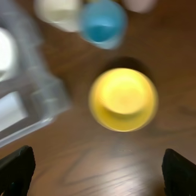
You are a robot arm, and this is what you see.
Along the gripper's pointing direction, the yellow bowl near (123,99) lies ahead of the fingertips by 0.27 m.
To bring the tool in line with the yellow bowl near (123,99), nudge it right.
